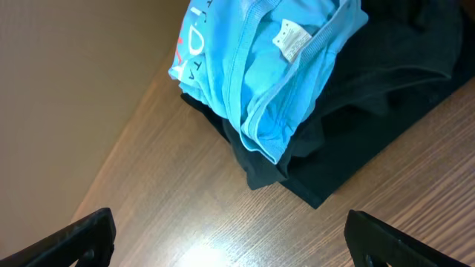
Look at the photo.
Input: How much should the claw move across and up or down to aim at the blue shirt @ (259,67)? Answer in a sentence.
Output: To line the gripper up with the blue shirt @ (259,67), it should move 2.2 cm to the right and 3.2 cm up.
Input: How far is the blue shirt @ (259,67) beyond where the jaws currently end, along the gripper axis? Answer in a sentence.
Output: The along-axis distance from the fingertips to the blue shirt @ (259,67) works out to 16.4 cm.
